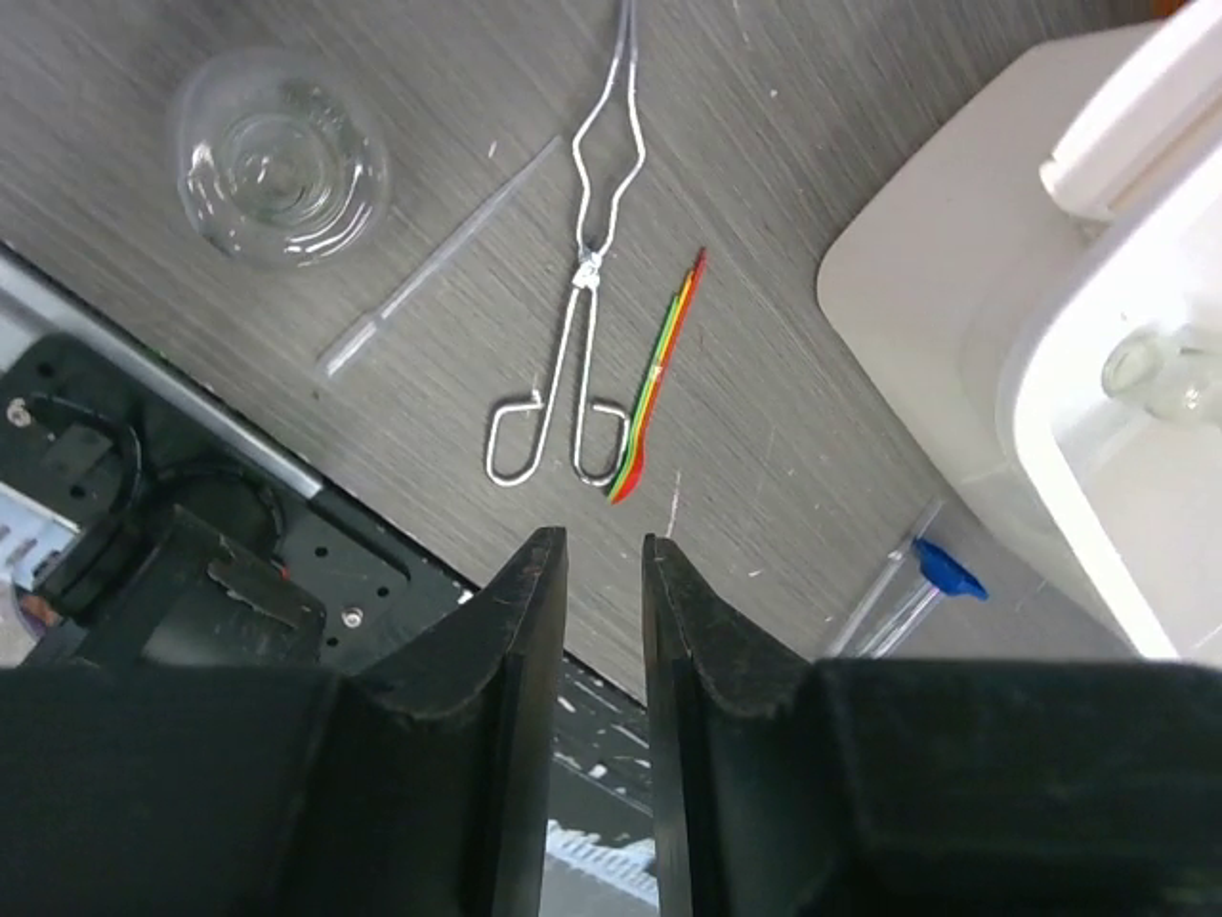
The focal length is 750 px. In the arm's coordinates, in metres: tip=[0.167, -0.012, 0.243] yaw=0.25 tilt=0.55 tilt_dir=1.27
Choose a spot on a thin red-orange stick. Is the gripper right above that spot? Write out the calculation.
Thin red-orange stick: at (659, 373)
Where the gripper would land: (456, 300)
Error right in the picture ≈ 0.103 m
Error up in the picture ≈ -0.043 m
Picture right, in the arm's axes = (cos(yaw), sin(yaw)) = (cos(0.25), sin(0.25)) = (0.969, 0.247)
Picture up, in the arm's axes = (-sin(yaw), cos(yaw)) = (-0.247, 0.969)
Move = error right · picture right + error up · picture up = 0.103 · (0.969, 0.247) + (-0.043) · (-0.247, 0.969) = (0.110, -0.016) m
Target = tip + move = (0.167, -0.012) + (0.110, -0.016) = (0.277, -0.028) m
Length of the move = √(0.110² + (-0.016)²) = 0.111 m
Lined up (within 0.02 m)? 0.111 ≥ 0.02, so no
